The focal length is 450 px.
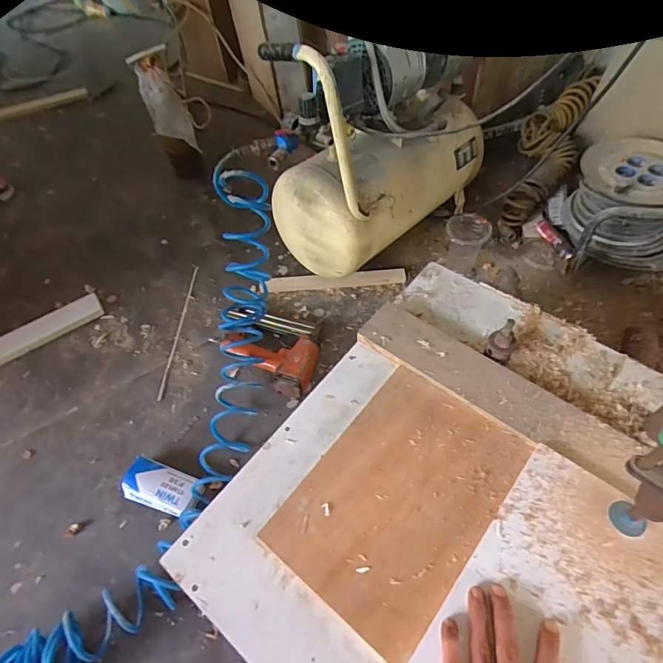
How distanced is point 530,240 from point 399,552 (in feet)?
2.64

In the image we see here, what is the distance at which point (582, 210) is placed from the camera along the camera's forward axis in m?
0.93

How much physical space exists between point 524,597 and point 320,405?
0.986ft

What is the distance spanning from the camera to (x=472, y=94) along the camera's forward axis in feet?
3.50

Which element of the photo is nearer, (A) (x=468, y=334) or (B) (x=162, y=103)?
(A) (x=468, y=334)

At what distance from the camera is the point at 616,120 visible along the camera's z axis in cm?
99.9

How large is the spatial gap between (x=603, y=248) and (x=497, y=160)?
36.6cm

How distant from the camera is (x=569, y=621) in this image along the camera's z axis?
414 mm

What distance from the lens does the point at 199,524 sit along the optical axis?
0.51 meters

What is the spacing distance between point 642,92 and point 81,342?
128.7 centimetres

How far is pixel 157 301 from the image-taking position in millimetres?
988

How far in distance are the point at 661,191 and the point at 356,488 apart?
78.6cm

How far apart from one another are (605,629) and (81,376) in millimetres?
917

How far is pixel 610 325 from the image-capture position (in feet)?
2.92

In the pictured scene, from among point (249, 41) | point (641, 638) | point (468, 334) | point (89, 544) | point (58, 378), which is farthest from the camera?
point (249, 41)

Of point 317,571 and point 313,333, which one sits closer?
point 317,571

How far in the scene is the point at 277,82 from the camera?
1.23m

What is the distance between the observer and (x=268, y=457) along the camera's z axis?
553 millimetres

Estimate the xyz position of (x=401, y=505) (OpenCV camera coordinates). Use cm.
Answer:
(7.8, 19.5, 50.4)

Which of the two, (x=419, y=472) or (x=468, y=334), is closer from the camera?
(x=419, y=472)

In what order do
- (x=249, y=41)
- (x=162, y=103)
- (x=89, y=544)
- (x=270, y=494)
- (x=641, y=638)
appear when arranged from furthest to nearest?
(x=249, y=41)
(x=162, y=103)
(x=89, y=544)
(x=270, y=494)
(x=641, y=638)

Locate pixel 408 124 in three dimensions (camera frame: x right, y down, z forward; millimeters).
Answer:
(148, -398, 865)

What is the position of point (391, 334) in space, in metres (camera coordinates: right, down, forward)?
(0.083, 0.004, 0.622)
